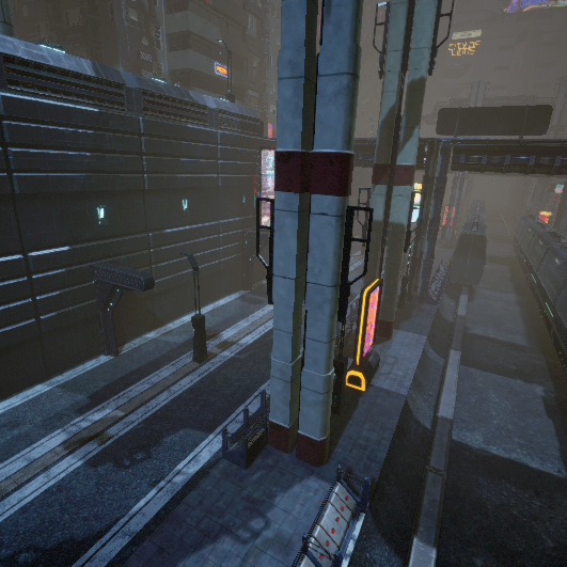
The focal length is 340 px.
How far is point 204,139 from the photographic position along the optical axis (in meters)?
21.5

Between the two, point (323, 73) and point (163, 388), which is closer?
point (323, 73)

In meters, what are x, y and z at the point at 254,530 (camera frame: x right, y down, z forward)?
(-0.78, 6.93, 9.91)

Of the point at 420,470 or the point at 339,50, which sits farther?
the point at 420,470

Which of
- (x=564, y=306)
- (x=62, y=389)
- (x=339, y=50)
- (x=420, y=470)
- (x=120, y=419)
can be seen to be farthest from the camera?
(x=564, y=306)

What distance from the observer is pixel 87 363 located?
17.7 m

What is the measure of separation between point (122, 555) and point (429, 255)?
78.1 feet

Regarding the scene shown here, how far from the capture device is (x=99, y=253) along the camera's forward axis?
56.1 ft

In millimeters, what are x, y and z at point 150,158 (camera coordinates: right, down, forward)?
(-7097, -6707, 18422)

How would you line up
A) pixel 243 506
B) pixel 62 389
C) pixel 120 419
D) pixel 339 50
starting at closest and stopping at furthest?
pixel 339 50 → pixel 243 506 → pixel 120 419 → pixel 62 389

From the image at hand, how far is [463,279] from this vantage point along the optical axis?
31.3 meters

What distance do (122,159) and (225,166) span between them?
26.1 ft

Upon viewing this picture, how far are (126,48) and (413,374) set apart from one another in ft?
103

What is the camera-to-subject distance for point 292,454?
40.8ft

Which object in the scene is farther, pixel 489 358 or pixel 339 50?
pixel 489 358

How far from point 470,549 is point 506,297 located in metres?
27.2

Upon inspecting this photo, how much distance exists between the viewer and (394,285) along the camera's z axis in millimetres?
19650

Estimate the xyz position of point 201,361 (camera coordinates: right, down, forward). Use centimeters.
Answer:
(-415, 396, 1781)

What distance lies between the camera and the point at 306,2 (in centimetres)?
804

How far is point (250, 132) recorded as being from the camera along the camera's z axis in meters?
26.0

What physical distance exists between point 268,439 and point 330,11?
518 inches

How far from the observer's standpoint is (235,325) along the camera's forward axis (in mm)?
22161

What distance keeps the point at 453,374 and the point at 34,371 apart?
20.2 metres
